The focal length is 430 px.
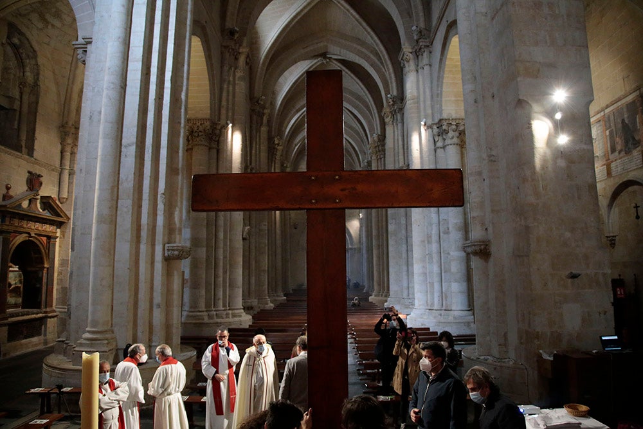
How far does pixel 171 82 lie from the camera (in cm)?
817

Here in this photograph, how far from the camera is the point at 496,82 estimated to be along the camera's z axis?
22.9 ft

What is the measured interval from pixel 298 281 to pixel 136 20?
38.0 metres

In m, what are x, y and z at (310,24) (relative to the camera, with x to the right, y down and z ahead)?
(-0.57, -9.56, 21.70)

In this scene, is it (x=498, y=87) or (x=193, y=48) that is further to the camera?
(x=193, y=48)

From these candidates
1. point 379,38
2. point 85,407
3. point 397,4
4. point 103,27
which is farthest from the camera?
point 379,38

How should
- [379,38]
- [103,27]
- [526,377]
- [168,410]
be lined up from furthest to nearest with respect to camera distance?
[379,38]
[103,27]
[526,377]
[168,410]

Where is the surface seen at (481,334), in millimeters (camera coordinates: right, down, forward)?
(2676, 2006, 7207)

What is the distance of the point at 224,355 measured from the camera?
17.6ft

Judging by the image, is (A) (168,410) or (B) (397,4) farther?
(B) (397,4)

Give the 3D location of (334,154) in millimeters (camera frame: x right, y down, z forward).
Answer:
(73, -349, 2521)

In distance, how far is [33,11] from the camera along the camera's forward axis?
13.4 m

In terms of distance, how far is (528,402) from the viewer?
5.97 meters

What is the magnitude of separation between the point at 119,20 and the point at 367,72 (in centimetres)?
1949

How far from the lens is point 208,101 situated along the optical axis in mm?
13891

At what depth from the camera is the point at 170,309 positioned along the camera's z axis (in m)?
7.89

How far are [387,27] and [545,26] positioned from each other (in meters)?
14.3

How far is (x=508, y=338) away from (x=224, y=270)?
957 centimetres

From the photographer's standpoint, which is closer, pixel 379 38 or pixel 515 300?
pixel 515 300

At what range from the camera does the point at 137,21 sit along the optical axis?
7609mm

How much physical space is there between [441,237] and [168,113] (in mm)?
9096

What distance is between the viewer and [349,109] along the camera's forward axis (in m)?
31.0

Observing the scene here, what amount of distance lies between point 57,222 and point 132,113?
30.3 ft
